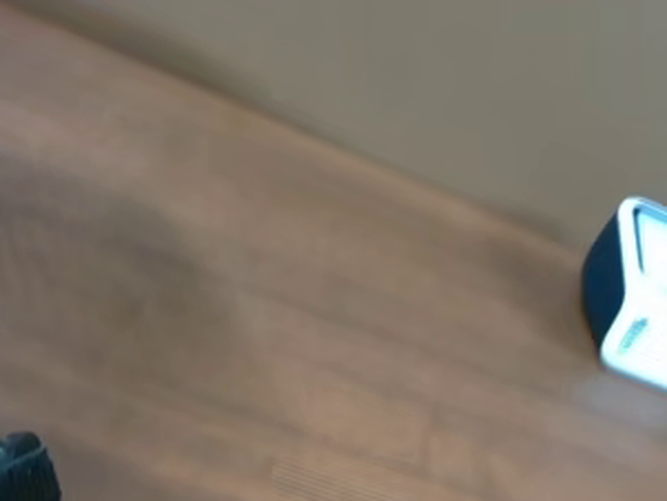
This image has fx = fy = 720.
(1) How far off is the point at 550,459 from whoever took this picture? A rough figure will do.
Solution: 39 cm
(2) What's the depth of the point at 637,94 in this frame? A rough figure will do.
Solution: 57 cm
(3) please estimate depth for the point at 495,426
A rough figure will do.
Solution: 40 cm
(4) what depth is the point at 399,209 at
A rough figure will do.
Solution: 57 cm
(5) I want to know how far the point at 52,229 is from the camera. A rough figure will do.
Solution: 40 cm
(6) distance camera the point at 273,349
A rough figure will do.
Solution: 38 cm
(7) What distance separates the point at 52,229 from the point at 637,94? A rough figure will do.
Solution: 45 cm
